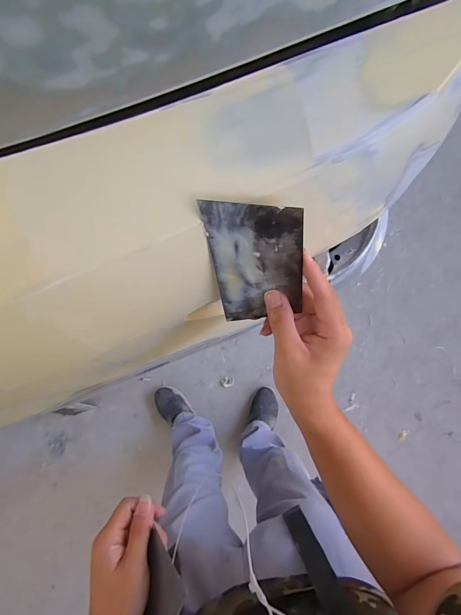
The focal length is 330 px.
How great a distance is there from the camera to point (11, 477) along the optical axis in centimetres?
121.0

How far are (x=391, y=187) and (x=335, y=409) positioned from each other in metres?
0.214

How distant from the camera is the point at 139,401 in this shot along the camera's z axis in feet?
4.065

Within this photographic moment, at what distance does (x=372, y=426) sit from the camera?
4.051 ft

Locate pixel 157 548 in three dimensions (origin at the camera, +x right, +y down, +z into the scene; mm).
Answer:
(-75, 247, 343)

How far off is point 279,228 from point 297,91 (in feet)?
0.308

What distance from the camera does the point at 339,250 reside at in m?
0.532

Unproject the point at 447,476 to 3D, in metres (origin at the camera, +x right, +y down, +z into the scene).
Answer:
(0.790, 0.614, 1.214)

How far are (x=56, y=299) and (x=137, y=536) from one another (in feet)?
0.861

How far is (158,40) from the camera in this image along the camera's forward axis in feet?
0.738

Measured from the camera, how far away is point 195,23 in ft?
0.742

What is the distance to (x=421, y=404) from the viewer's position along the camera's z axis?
1.231 m

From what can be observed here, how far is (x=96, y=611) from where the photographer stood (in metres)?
0.323

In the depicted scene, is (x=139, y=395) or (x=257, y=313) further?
(x=139, y=395)

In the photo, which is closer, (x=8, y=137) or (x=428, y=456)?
(x=8, y=137)

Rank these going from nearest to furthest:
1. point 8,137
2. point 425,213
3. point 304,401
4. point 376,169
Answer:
1. point 8,137
2. point 376,169
3. point 304,401
4. point 425,213

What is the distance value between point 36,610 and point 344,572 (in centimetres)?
132.0

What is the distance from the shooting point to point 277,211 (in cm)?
24.4

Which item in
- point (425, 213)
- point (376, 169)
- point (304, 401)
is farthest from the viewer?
point (425, 213)

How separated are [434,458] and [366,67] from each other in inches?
54.49

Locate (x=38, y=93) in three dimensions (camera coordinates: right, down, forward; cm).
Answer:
(-12.5, -13.9, 21.8)

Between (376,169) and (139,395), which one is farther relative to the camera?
(139,395)

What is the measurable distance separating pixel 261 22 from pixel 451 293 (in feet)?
4.246
